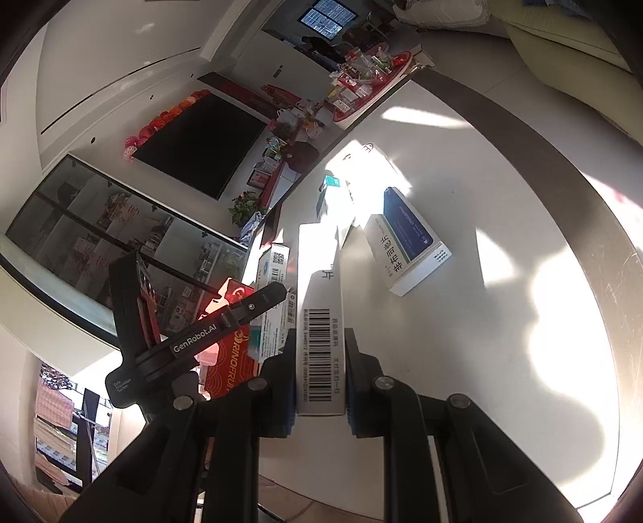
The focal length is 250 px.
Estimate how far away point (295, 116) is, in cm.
328.9
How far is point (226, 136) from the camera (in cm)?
254.6
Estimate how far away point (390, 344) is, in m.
0.201
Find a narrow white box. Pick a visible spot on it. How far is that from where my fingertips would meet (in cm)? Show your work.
Where the fingertips would meet: at (322, 339), depth ≈ 12.9 cm
Narrow white box: at (320, 316), depth ≈ 10.3 cm
Forward = object depth − fingertip depth = 10.3 − 12.9 = -2.6 cm
Right of the fingertips ≈ -0.1 cm
Down from the fingertips ≈ -1.7 cm
Straight-line distance = √(forward² + right² + down²) = √((-2.6)² + (-0.1)² + (-1.7)²) = 3.1 cm
